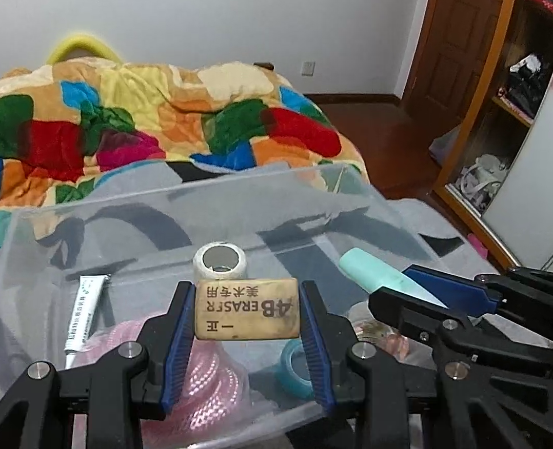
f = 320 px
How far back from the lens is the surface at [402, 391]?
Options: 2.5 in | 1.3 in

2.5 in

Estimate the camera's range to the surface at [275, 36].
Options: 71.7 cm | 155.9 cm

155.9 cm

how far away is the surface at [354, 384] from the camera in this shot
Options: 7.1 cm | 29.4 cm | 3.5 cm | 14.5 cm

7.1 cm

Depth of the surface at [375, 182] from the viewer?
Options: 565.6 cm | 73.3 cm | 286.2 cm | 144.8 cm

144.8 cm

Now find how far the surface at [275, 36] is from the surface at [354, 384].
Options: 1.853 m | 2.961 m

1.853 m

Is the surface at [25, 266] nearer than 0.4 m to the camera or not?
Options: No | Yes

Yes

